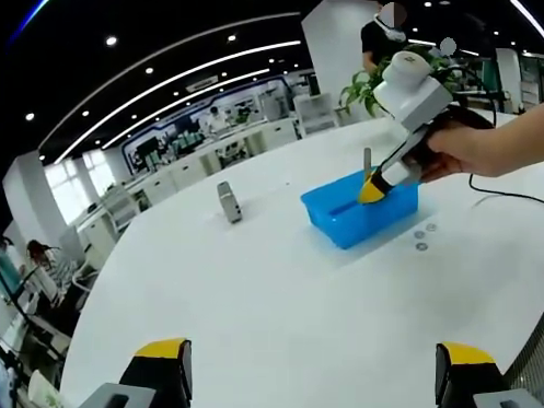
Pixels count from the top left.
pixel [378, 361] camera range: 5.9 in.
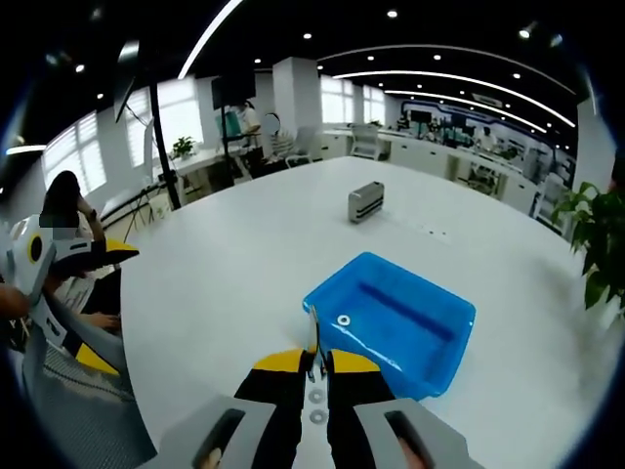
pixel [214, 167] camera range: 86.5 in.
